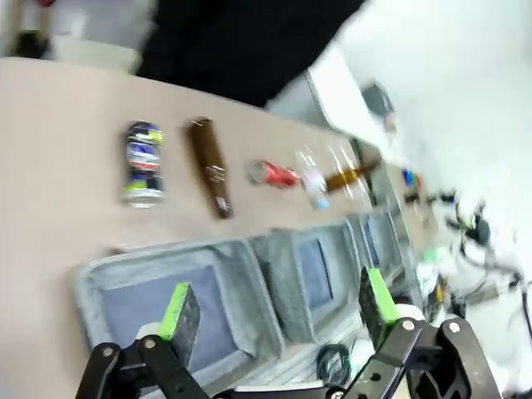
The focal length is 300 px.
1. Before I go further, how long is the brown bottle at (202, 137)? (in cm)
19.4 centimeters
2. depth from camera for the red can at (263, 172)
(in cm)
64.9 centimeters
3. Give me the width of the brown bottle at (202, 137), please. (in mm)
46 millimeters
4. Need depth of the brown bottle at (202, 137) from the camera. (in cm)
54.3 centimeters
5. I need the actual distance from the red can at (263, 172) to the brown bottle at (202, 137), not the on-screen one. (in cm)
16.4 centimeters
